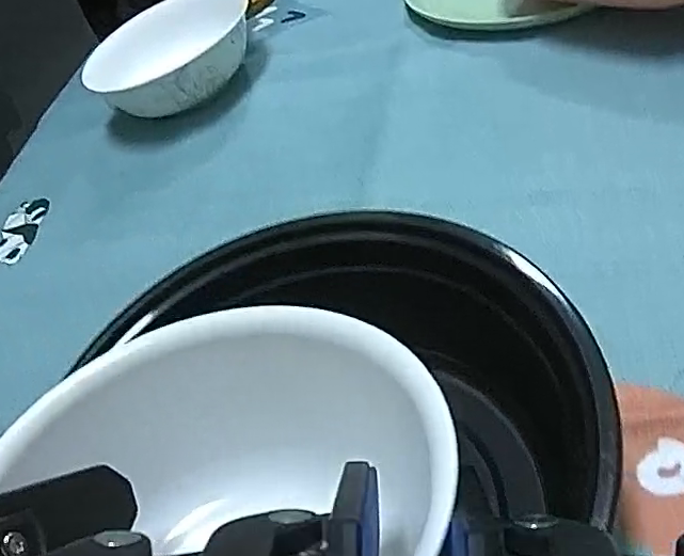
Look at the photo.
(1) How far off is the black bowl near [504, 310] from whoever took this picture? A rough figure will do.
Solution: Estimated at 22 cm.
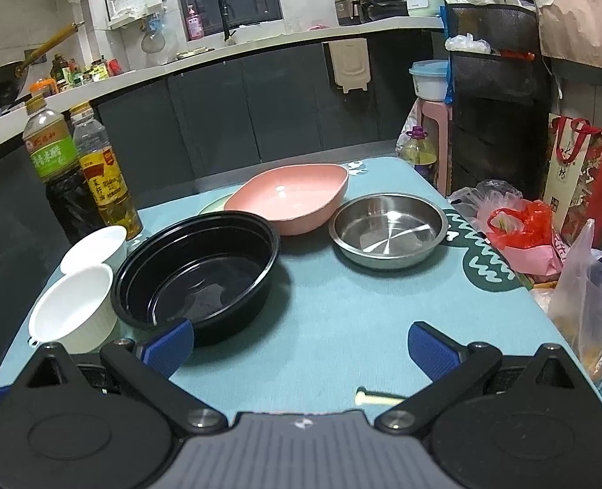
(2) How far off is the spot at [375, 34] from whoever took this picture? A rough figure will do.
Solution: Estimated at 142 cm.
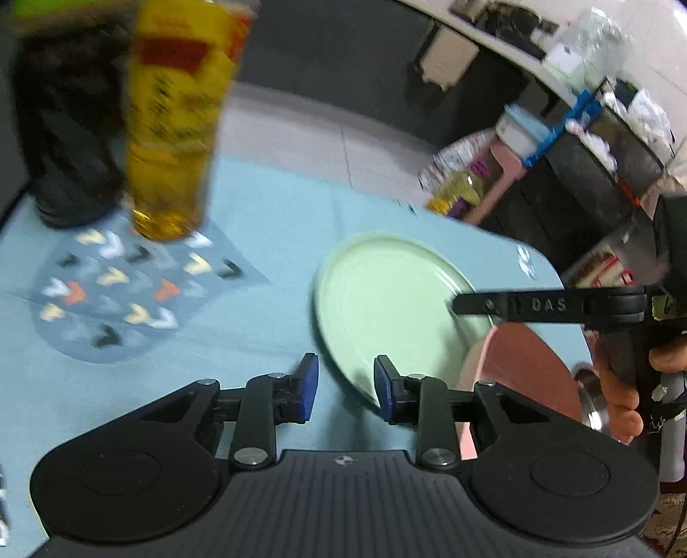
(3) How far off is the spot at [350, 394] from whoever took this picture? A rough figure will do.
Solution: Estimated at 17 cm.
